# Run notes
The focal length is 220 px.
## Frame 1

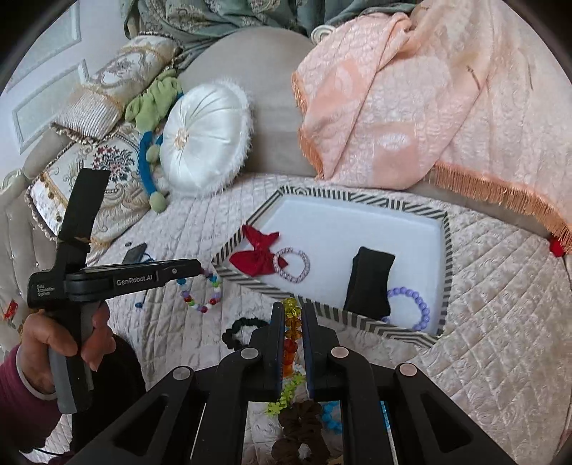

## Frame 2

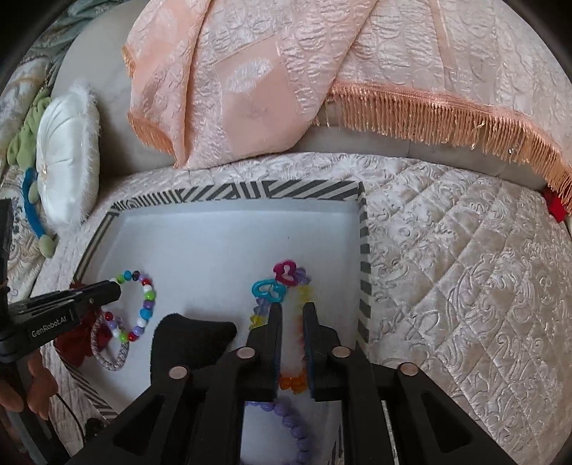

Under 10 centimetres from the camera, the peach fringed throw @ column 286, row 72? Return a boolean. false
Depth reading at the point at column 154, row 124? 25.8 centimetres
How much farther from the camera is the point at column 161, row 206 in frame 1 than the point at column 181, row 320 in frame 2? 48.2 centimetres
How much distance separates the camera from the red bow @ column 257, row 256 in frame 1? 33.8 centimetres
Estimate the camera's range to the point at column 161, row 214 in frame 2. 24.3 centimetres
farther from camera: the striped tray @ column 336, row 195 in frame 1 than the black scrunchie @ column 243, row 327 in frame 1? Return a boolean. true
